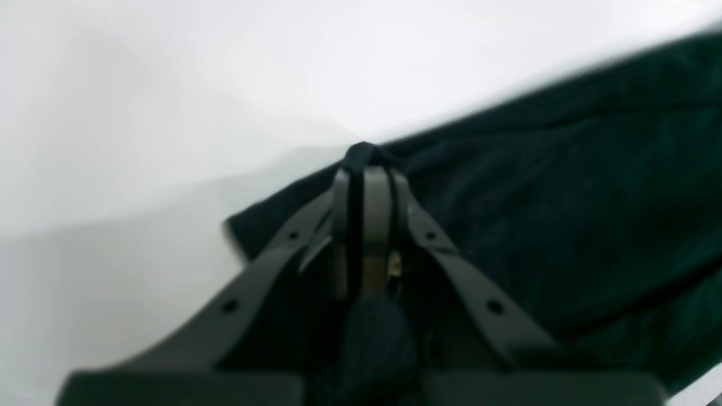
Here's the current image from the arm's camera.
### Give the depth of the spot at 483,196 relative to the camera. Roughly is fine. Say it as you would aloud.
one hundred forty-seven millimetres

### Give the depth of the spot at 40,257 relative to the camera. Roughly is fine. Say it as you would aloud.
one hundred twenty-eight millimetres

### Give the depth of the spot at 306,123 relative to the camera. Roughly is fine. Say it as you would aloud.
one hundred eighteen millimetres

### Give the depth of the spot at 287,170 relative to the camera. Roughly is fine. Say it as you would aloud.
one hundred twenty-three millimetres

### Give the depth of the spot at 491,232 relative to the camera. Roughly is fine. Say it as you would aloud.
one hundred fifty-four millimetres

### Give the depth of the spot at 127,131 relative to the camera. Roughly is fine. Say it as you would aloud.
one hundred fourteen millimetres

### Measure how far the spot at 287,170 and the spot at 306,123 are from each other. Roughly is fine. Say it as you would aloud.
twenty millimetres

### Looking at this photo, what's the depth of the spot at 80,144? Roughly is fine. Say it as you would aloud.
one hundred fourteen millimetres

